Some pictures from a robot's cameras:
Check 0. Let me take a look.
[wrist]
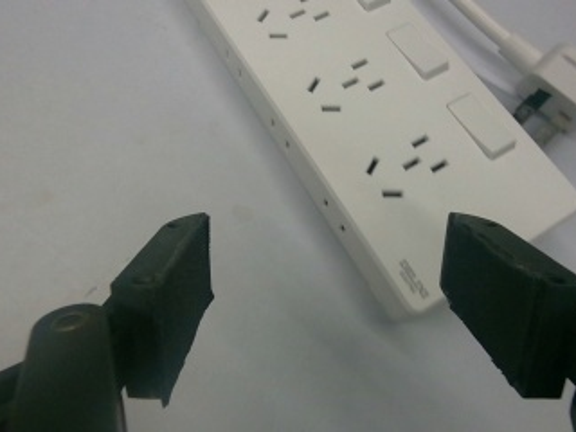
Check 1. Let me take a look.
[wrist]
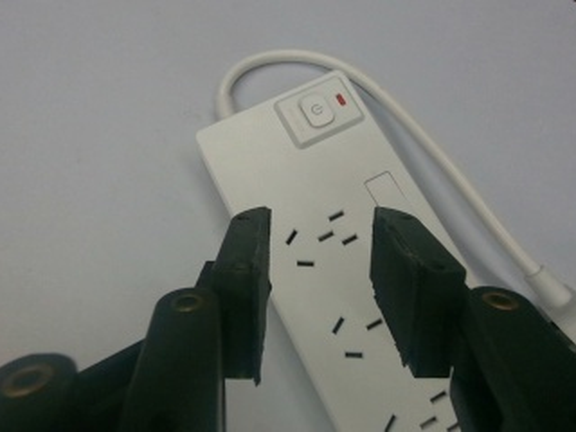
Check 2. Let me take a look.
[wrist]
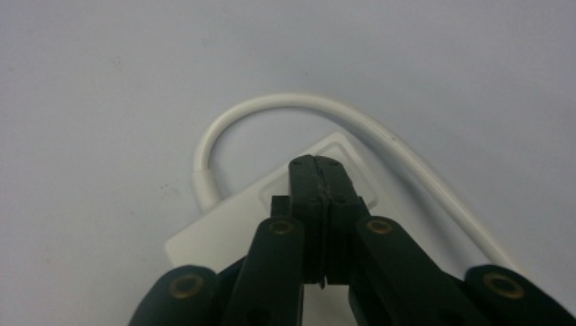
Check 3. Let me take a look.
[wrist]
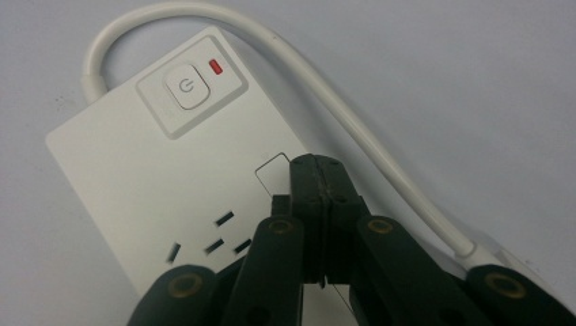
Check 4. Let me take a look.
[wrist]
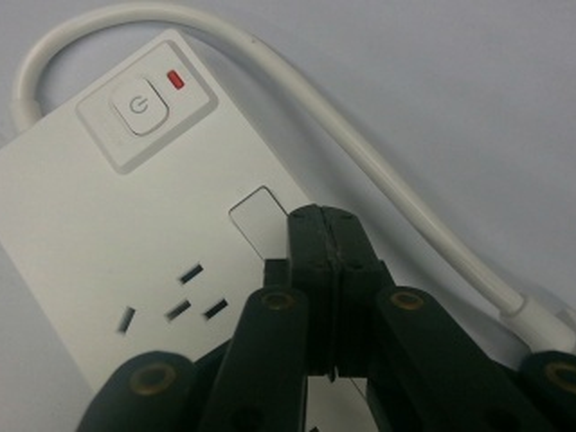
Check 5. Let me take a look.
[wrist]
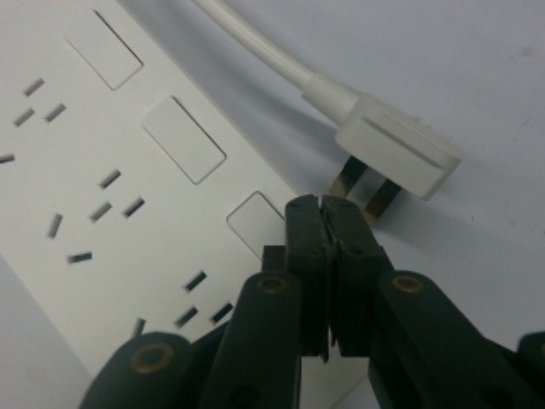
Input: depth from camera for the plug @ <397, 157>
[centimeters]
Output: 10.5
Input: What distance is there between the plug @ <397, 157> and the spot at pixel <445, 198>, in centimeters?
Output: 4.0
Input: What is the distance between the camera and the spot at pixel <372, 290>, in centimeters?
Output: 7.4
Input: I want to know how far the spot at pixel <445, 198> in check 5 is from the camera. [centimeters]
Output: 13.3
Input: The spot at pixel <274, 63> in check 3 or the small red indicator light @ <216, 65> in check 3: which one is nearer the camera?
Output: small red indicator light @ <216, 65> in check 3
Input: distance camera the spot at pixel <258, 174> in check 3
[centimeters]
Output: 11.5
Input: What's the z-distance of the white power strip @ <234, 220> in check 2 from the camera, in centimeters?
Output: 11.4
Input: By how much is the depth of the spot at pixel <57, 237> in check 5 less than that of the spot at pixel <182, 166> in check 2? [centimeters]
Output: 2.4
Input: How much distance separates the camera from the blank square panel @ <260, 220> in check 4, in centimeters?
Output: 11.7
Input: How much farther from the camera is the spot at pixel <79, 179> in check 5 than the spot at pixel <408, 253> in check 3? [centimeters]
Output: 6.1
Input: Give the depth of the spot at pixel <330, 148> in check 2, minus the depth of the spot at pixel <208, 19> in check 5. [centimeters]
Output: -3.8
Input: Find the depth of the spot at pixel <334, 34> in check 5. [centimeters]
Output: 14.8
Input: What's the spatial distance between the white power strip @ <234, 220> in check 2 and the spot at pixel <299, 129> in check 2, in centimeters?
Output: 5.6
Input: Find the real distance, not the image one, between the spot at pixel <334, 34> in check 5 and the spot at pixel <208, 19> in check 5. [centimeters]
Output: 5.3
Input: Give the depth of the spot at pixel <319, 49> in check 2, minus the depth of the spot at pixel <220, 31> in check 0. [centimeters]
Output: -2.4
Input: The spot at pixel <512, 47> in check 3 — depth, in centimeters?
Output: 14.5
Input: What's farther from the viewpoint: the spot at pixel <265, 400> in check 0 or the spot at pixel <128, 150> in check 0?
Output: spot at pixel <128, 150> in check 0
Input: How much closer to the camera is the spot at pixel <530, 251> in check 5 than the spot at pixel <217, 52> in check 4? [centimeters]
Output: 2.4
